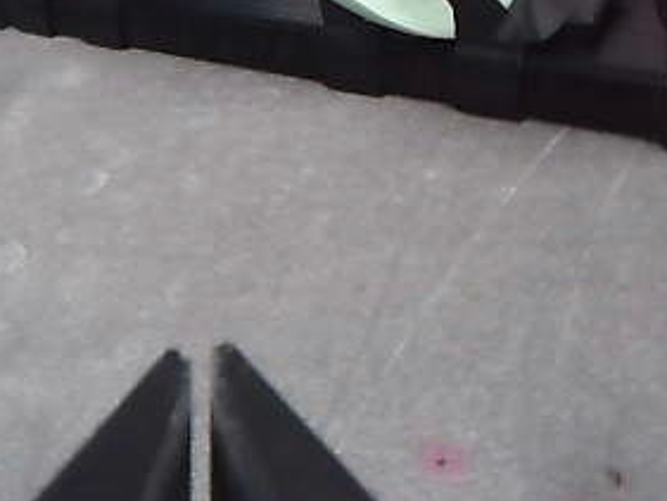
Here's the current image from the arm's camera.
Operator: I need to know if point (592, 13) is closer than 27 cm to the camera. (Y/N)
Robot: N.
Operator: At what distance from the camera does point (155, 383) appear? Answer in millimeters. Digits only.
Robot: 114
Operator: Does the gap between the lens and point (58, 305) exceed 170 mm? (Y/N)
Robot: Y.
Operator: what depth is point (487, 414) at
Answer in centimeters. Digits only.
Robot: 27.3
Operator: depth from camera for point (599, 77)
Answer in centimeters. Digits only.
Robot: 33.8
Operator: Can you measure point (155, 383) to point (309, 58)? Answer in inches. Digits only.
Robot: 11.3
